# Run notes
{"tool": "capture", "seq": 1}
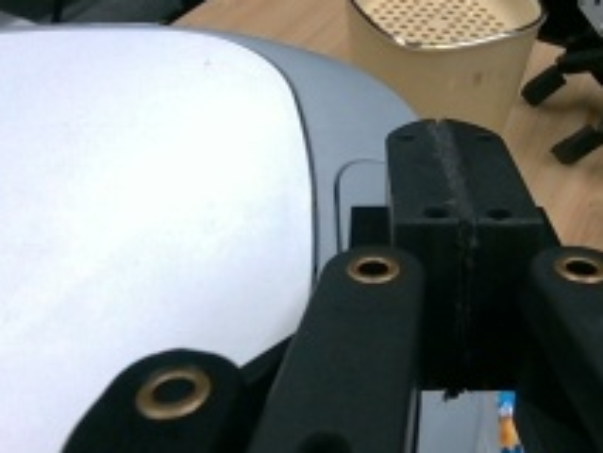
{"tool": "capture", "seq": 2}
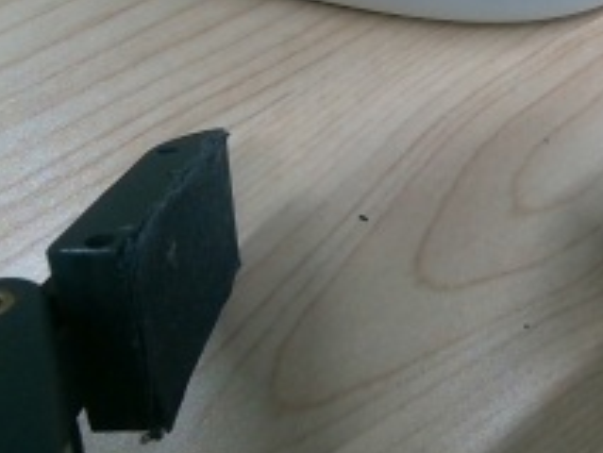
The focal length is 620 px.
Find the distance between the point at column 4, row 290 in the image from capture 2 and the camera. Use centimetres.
That's 7.4cm.
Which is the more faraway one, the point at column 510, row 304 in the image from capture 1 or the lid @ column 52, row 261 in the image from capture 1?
The lid @ column 52, row 261 in the image from capture 1, I'd say.
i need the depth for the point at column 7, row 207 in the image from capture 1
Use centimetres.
Roughly 15.3cm.
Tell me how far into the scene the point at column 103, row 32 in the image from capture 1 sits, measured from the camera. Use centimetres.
The depth is 20.4cm.
